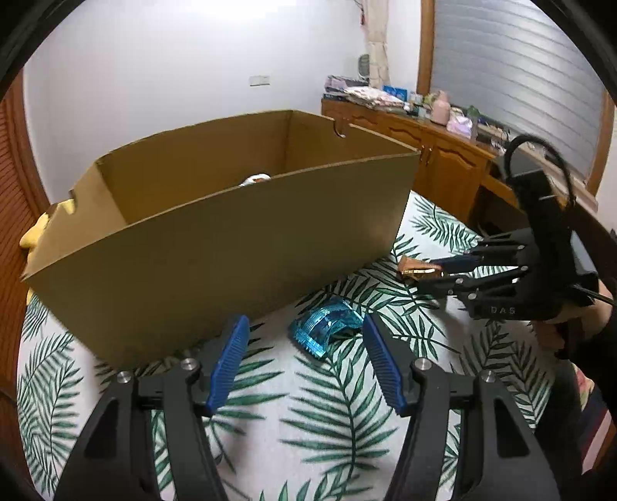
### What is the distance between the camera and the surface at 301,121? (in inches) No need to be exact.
approximately 12 inches

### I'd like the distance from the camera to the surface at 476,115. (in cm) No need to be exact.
approximately 102 centimetres

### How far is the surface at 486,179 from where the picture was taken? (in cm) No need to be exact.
approximately 92 centimetres

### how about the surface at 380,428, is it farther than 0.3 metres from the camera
no

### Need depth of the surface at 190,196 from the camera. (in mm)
approximately 312 millimetres

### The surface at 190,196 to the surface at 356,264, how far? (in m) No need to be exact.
approximately 0.25 metres

